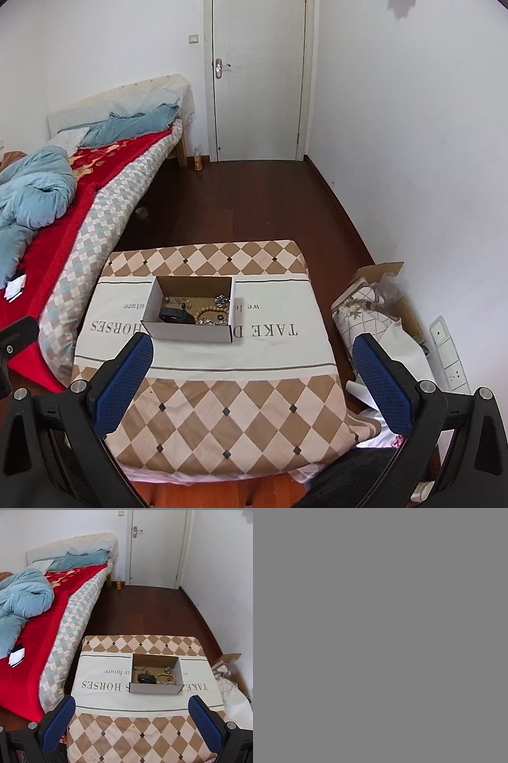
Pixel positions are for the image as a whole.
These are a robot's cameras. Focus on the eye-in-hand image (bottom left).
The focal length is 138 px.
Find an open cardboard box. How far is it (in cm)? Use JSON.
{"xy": [156, 690], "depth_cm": 44.4}
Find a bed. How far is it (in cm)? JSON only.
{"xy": [40, 629], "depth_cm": 59.3}
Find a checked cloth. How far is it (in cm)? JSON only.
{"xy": [141, 737], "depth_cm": 37.0}
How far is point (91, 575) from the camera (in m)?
1.150
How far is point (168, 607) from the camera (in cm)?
171.7
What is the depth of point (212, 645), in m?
1.298
